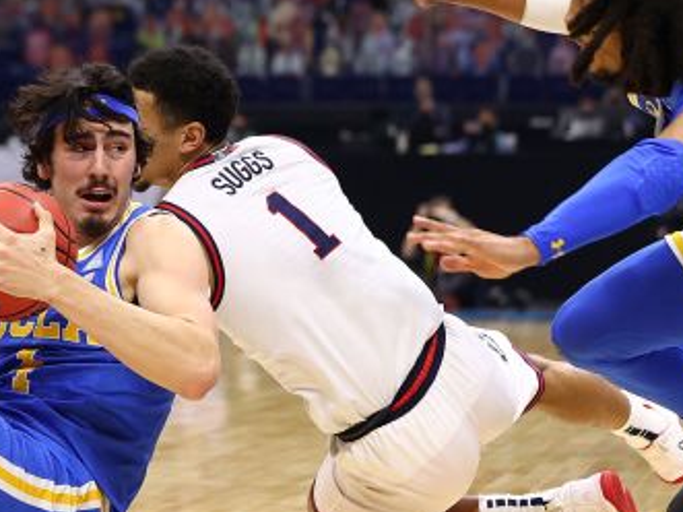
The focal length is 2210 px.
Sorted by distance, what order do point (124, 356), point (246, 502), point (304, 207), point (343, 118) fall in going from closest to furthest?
point (124, 356) < point (304, 207) < point (246, 502) < point (343, 118)

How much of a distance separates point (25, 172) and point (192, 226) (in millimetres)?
468

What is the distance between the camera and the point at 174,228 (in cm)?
479

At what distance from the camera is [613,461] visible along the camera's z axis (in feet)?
25.3

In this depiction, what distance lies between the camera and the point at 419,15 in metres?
19.2

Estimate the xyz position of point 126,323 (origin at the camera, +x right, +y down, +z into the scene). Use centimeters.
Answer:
(-42, 13, 431)

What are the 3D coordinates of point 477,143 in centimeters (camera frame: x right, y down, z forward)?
(101, -84, 1664)

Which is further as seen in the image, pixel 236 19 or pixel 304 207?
pixel 236 19

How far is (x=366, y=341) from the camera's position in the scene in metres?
5.19

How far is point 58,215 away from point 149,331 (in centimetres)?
41

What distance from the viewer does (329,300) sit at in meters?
5.17

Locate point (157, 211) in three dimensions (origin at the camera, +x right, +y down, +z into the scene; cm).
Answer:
(-40, -10, 486)

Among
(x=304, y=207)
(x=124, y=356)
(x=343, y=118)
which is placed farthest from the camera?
(x=343, y=118)

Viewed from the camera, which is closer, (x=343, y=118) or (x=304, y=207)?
(x=304, y=207)

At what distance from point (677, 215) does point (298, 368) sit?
10.1 meters

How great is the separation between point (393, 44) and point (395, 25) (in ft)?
1.03

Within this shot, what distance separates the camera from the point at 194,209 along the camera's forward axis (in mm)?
4943

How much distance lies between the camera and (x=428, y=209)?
1541cm

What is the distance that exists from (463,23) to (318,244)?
14368 mm

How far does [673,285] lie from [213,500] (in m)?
1.82

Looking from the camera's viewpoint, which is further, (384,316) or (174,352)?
(384,316)

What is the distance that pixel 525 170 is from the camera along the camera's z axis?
16148 millimetres

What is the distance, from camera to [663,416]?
5996mm
